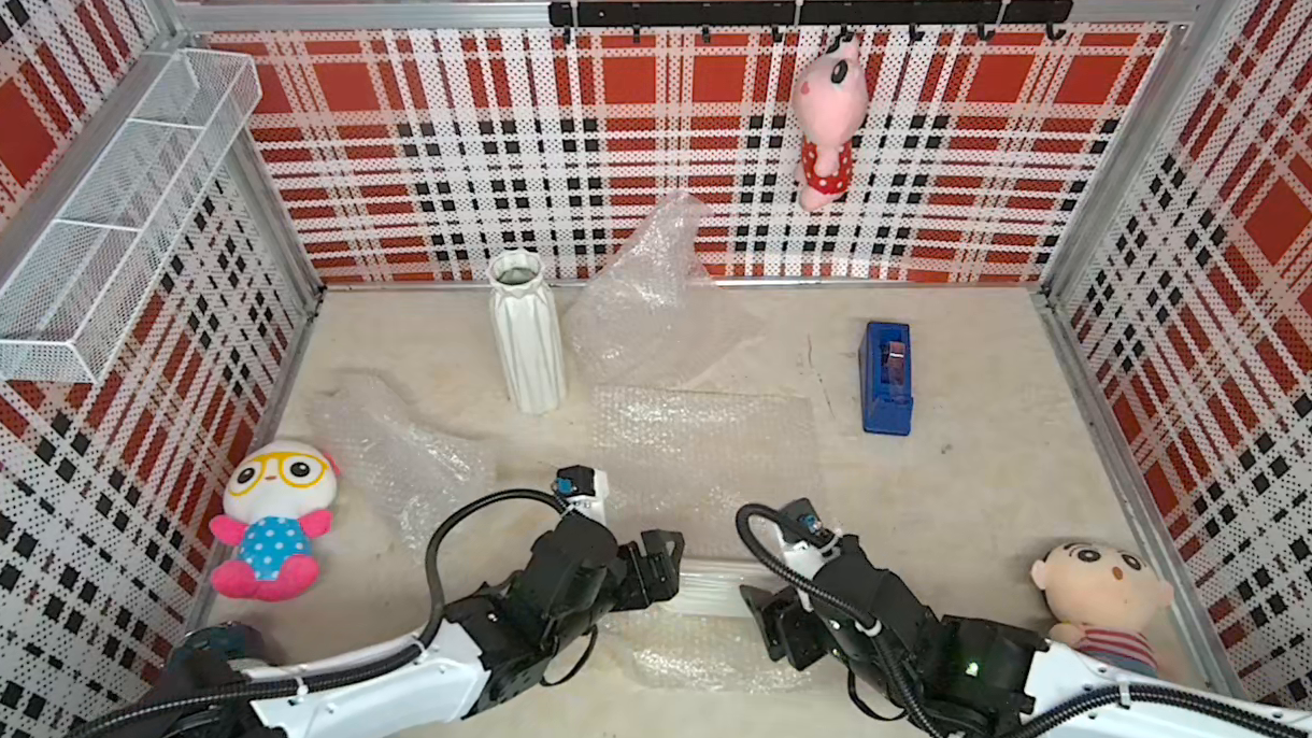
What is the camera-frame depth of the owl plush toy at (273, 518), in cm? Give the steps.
Edges: (264, 598), (282, 438)
Physical size ≈ 19.2 cm
Size in the image = sqrt((282 - 264)^2 + (598 - 438)^2) = 161 px
Focal length ≈ 790 px
Distance = focal length * physical size / size in the image = 790 * 19.2 / 161 = 94.2 cm
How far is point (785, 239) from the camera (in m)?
1.251
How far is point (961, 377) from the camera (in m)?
1.118
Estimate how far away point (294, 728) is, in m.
0.458
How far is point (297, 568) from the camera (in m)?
0.887
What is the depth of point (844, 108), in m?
0.929
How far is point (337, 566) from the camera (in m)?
0.955
